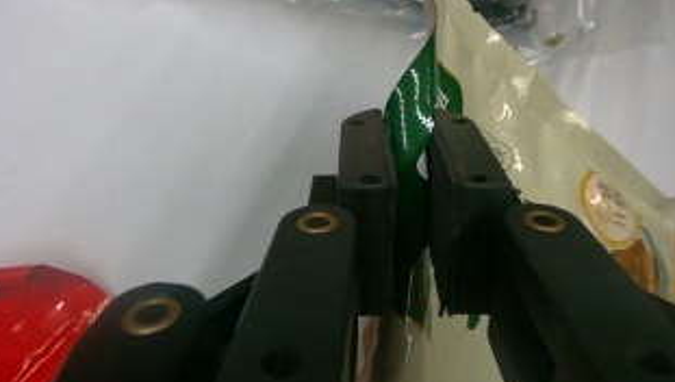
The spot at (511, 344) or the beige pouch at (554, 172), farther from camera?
The beige pouch at (554, 172).
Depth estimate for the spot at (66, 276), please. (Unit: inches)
Around 6.4 in.
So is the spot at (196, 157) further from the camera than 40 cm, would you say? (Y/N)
N.
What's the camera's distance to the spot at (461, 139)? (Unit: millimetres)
Around 96 mm.
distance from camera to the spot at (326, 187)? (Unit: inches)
Around 4.0 in.
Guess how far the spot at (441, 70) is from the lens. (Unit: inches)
Around 4.7 in.
